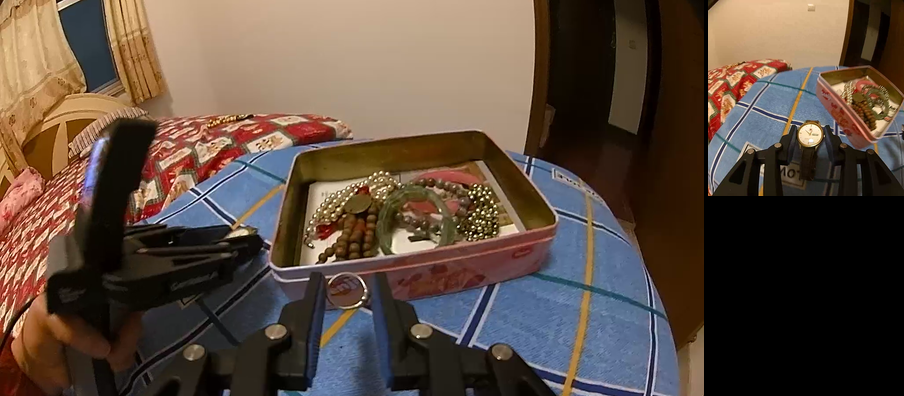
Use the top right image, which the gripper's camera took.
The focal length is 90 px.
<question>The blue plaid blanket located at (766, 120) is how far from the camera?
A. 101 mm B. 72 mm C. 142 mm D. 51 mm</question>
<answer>C</answer>
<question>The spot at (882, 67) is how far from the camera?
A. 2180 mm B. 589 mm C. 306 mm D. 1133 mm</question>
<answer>D</answer>
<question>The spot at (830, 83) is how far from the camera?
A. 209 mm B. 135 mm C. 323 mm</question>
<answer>A</answer>
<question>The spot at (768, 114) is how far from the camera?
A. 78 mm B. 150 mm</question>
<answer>B</answer>
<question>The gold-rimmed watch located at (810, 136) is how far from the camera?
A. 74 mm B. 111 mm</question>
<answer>B</answer>
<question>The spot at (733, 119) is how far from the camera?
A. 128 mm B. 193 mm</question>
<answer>A</answer>
